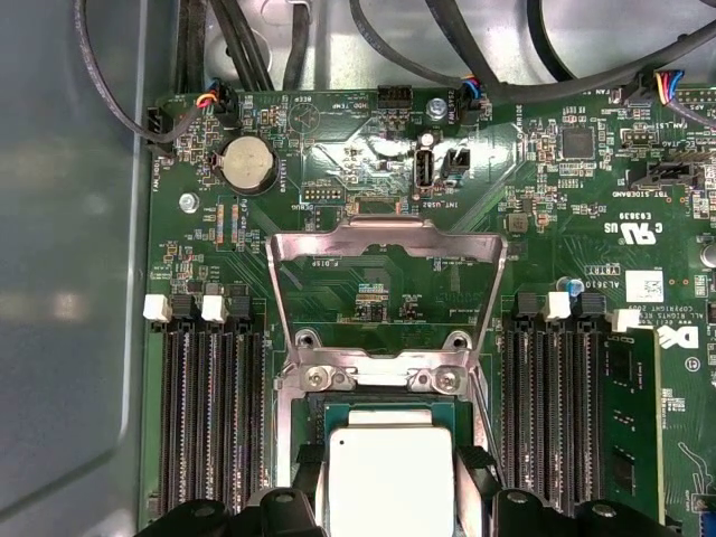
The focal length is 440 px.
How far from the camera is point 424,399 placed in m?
0.153

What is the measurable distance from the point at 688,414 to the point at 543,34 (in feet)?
0.492

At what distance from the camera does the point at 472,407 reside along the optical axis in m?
0.158

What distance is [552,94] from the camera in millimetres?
156

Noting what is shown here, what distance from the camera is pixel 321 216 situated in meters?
0.167

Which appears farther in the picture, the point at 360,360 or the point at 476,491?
the point at 360,360

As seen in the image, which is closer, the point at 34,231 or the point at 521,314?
the point at 34,231

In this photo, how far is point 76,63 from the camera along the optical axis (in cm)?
13.4

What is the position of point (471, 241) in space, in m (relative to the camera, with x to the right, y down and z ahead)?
(0.041, -0.012, 0.159)

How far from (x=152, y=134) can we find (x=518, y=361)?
0.153 metres

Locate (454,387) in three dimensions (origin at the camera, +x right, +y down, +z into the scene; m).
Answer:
(0.034, 0.040, 0.155)

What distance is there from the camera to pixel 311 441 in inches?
6.31

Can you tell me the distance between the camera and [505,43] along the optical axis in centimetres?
18.1

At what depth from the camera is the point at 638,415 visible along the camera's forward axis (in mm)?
132

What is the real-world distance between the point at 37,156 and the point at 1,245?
28mm

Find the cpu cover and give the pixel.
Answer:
(386, 237)

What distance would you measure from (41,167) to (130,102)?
53 millimetres

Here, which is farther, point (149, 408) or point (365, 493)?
point (149, 408)
